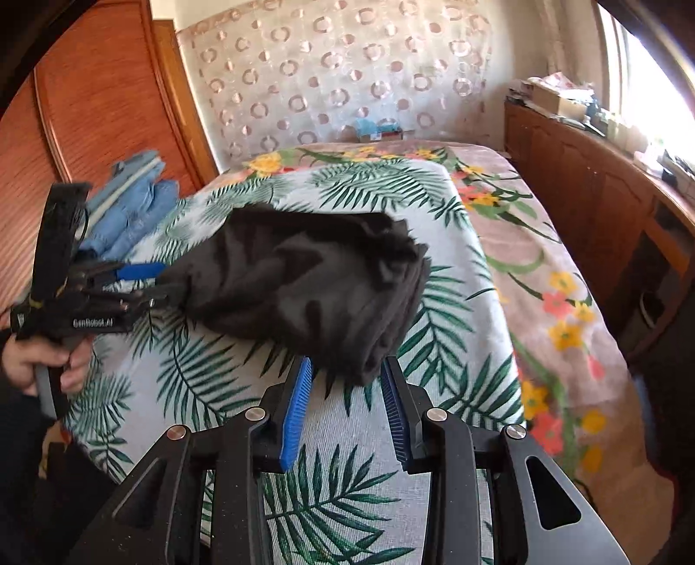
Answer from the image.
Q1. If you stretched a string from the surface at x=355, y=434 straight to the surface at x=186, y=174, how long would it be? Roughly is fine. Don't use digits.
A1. one hundred forty-nine centimetres

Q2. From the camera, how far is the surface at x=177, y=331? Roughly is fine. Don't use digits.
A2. twenty-three centimetres

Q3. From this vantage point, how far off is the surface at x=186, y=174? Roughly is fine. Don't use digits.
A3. one hundred twelve centimetres

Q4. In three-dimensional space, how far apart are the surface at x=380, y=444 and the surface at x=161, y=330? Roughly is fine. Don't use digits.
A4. twenty-four centimetres

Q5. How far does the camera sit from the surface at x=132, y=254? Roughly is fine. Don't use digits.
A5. thirty-six centimetres

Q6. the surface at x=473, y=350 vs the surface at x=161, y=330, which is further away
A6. the surface at x=161, y=330

